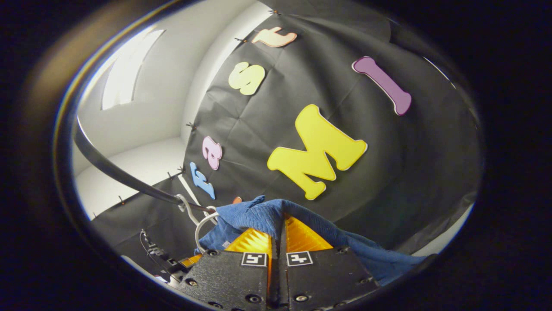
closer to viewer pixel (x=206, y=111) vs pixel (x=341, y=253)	Pixel (x=341, y=253).
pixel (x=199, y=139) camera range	927 mm.
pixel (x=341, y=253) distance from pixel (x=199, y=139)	1100 mm.
